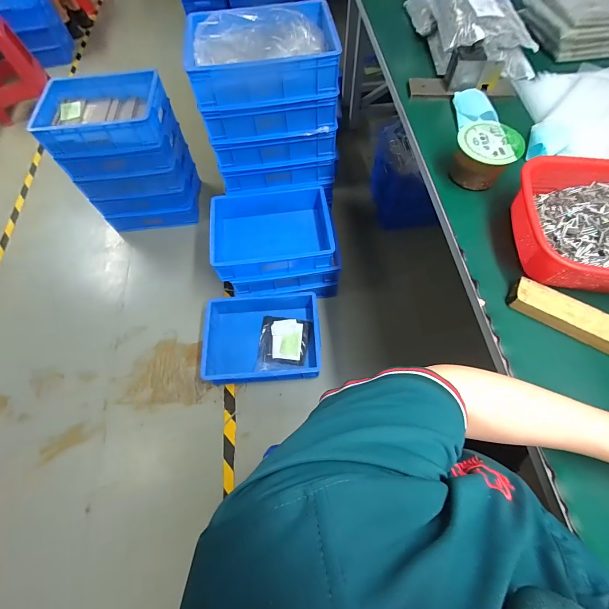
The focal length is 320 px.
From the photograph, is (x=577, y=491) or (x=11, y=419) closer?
(x=577, y=491)

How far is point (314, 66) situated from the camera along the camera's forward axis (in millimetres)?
827

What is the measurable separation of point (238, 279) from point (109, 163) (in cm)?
66.5

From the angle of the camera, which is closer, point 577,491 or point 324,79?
point 577,491

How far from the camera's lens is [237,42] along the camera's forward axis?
91.7 centimetres

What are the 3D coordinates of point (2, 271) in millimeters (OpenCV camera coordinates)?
(-1334, -145, 1412)

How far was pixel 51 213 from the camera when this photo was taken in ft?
4.80

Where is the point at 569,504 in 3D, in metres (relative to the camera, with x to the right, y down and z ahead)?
(0.280, 0.212, 0.337)

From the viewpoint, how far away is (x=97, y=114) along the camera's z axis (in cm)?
117.5

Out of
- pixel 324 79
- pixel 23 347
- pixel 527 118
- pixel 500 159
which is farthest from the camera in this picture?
pixel 23 347

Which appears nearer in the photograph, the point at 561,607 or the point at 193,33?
the point at 561,607

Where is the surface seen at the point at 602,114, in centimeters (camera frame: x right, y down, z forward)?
(51.1, -32.5, 54.7)

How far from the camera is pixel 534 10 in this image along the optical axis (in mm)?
730

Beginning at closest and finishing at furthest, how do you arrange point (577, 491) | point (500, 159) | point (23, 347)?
point (577, 491)
point (500, 159)
point (23, 347)

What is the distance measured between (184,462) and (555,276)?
1.09 m

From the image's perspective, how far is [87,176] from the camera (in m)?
1.23

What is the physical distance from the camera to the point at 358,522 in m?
0.13

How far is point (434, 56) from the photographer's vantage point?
0.71m

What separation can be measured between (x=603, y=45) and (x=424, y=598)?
3.647 ft

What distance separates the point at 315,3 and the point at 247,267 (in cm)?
79.8

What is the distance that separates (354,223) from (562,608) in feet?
4.88

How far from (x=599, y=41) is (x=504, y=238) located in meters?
0.62

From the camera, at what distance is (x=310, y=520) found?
0.414ft
